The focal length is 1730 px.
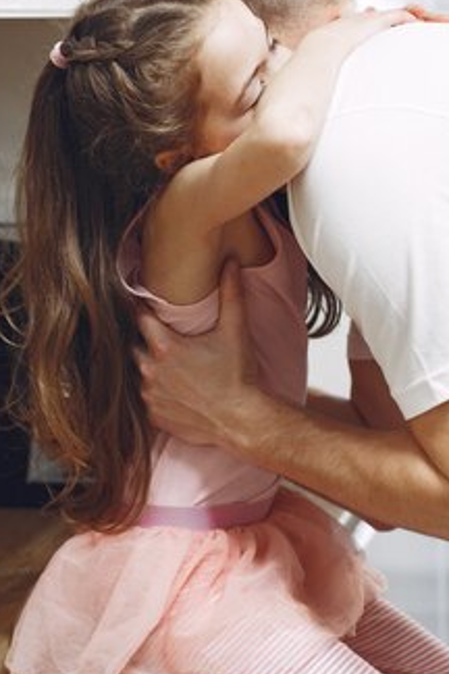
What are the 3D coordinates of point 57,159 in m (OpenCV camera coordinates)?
(-0.14, -0.15, 1.48)

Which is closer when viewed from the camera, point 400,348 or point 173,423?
point 400,348

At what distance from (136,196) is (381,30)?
253mm

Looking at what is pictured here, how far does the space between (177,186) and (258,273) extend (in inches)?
6.4

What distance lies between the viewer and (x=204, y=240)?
144cm

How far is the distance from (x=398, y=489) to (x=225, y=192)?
27cm

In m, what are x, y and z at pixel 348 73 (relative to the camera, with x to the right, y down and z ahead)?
(0.09, -0.20, 1.31)

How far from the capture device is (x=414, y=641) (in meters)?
1.67

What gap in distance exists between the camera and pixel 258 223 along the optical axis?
5.02 ft

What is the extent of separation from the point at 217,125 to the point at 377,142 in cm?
20

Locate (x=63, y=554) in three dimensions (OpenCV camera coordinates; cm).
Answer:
(-14, 19, 152)

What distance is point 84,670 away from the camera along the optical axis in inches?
55.7

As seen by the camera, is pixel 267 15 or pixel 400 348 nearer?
pixel 400 348

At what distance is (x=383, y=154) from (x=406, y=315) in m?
0.11

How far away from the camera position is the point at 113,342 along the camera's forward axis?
1.48m

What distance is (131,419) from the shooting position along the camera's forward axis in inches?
59.5

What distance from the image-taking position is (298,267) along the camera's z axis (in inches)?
62.0

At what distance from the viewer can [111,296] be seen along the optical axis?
4.87 feet

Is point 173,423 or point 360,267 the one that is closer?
point 360,267

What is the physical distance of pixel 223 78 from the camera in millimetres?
1363

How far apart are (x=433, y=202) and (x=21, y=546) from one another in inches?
31.3
